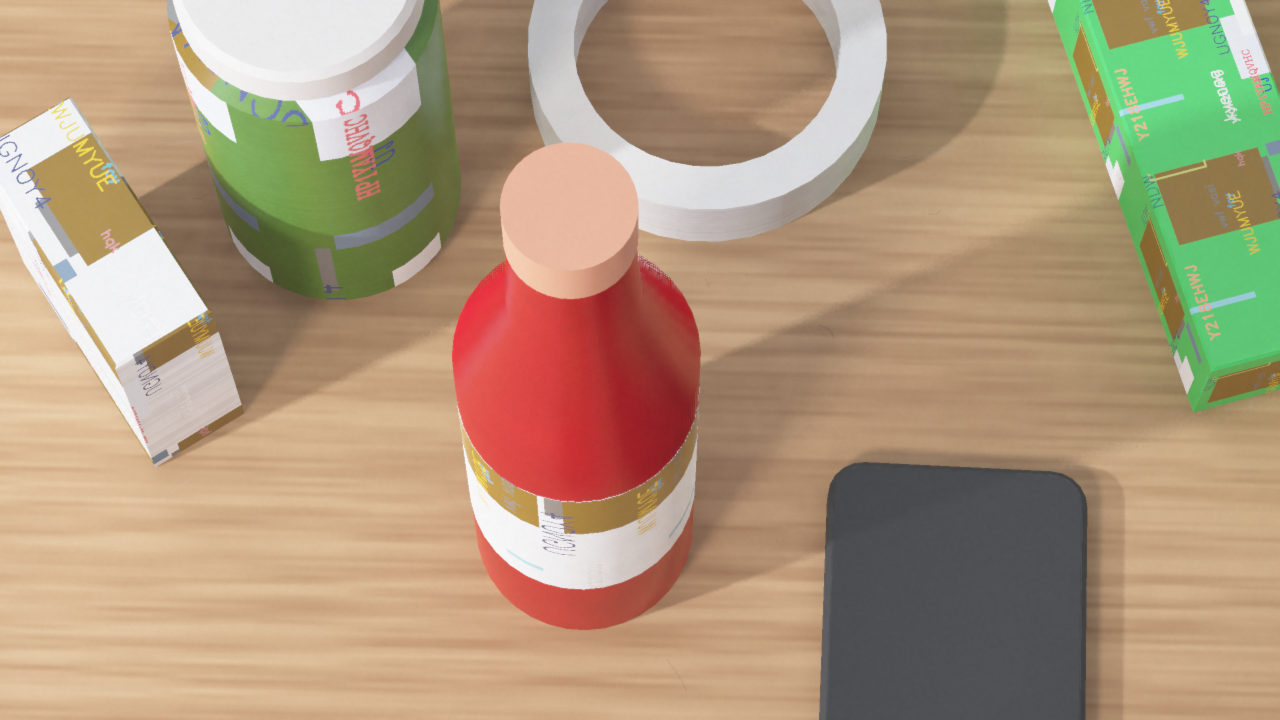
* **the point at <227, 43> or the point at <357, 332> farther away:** The point at <357, 332>.
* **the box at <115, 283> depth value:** 92.8 cm.
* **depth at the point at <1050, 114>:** 103.4 cm.
